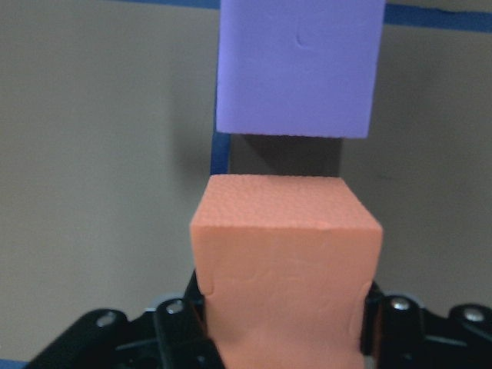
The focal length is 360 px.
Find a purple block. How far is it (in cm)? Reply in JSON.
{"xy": [297, 59], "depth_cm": 13.1}
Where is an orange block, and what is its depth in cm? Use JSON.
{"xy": [286, 246], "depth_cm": 10.7}
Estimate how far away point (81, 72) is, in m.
0.194
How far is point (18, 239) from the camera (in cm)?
21.8
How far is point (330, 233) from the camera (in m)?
0.105
